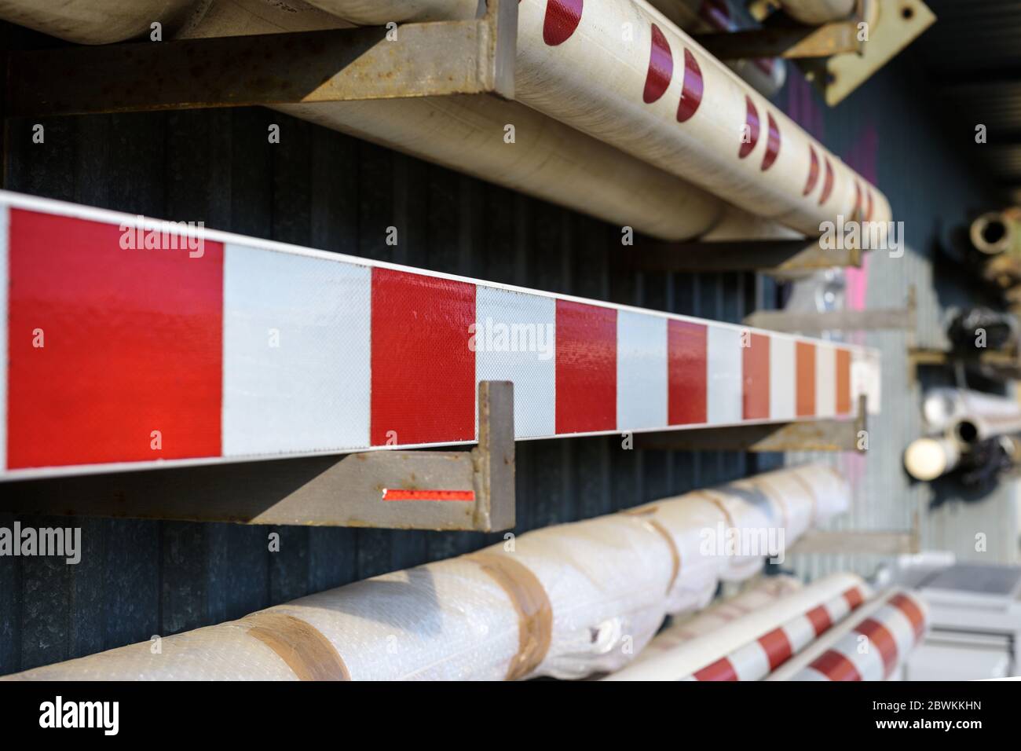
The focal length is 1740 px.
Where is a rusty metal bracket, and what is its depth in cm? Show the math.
Position in the image: (736, 258)
Edges: (613, 258), (861, 255)
Span in pixels = sqrt((861 - 613)^2 + (258 - 255)^2) = 248 px
Actual span: about 48.0 cm
Distance = focal length * actual span / span in pixels = 1740 * 48.0 / 248 = 336.8 cm
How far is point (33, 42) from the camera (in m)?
2.016
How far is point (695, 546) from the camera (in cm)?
306.4
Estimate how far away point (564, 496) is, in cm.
310.1
